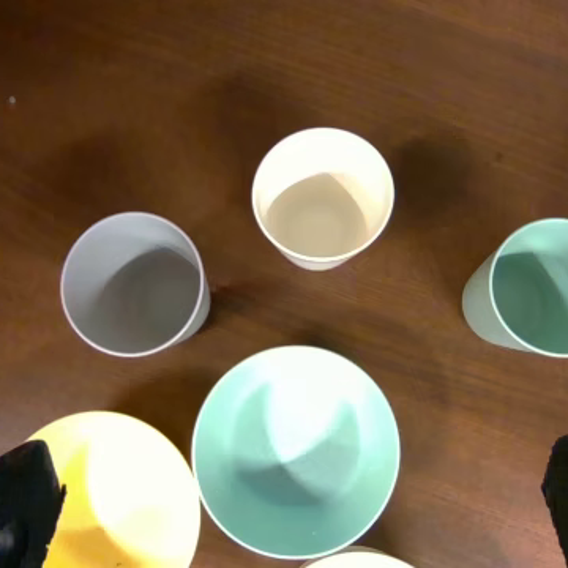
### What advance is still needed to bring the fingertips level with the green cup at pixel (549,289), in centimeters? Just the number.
23.9

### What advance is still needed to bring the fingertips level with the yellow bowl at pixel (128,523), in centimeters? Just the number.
15.9

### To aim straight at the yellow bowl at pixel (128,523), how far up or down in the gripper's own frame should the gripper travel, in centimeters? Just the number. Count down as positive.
+21.2

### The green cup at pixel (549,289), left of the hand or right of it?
right

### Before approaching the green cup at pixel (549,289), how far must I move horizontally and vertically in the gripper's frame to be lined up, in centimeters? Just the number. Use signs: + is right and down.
[+16.4, +8.2]

